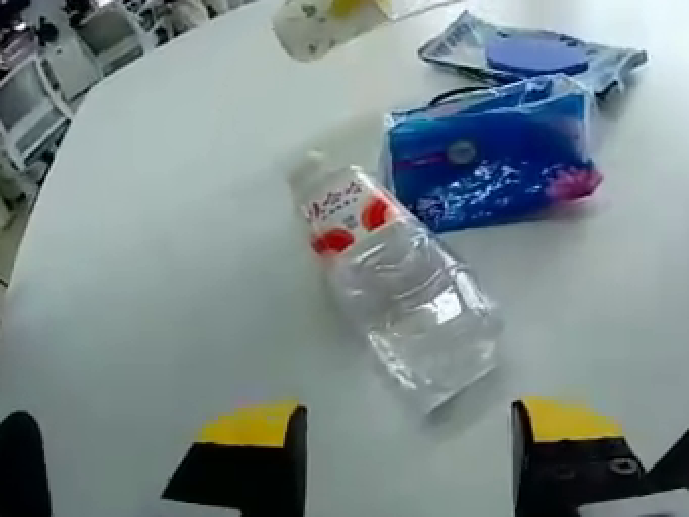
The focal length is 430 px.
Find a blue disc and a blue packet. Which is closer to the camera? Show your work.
Blue disc: at (514, 55), depth ≈ 39.5 cm
Blue packet: at (491, 156), depth ≈ 26.6 cm
Comparison: 26.6 < 39.5
Answer: blue packet
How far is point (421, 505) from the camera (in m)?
0.150
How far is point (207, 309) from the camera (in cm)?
25.1
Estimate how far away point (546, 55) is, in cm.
38.9
